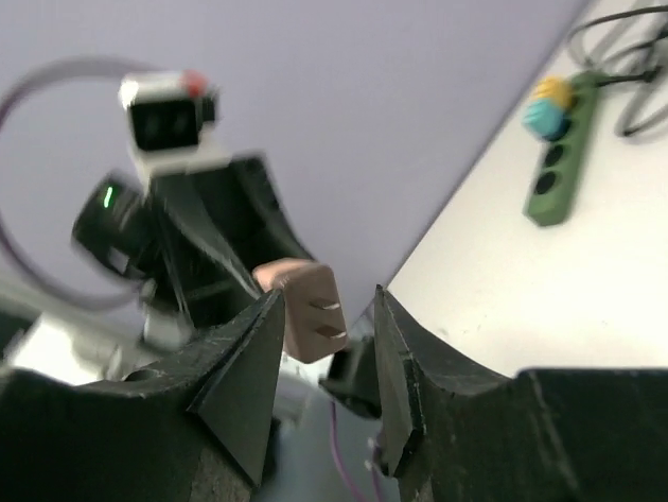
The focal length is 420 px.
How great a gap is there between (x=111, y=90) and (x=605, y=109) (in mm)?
703

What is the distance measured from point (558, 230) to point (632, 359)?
19.3 cm

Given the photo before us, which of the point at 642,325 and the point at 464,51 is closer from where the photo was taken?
the point at 642,325

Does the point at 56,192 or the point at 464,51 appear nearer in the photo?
the point at 56,192

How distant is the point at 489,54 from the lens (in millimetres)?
722

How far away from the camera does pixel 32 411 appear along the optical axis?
3.8 centimetres

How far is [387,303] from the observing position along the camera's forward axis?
0.415ft

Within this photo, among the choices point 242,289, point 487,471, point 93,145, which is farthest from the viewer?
point 93,145

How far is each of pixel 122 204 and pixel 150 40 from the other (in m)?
0.423

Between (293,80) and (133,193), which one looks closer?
(133,193)

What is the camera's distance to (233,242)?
0.268 meters

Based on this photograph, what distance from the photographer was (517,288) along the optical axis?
1.721ft

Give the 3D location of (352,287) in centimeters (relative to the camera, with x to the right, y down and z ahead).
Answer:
(3.6, 7.0, 81.2)

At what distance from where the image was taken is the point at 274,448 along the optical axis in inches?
33.85

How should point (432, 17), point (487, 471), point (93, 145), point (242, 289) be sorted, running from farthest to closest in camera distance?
point (432, 17), point (93, 145), point (242, 289), point (487, 471)

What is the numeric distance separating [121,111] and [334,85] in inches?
13.10

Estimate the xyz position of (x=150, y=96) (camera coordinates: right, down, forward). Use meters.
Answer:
(-0.109, -0.092, 0.246)

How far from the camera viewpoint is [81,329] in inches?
27.56

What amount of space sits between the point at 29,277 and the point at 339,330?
2.283ft

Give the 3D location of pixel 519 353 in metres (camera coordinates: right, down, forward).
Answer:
(0.212, 0.118, 0.472)

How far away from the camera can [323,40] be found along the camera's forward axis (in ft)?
2.170

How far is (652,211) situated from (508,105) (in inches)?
16.10

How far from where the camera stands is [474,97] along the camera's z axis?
0.741 meters
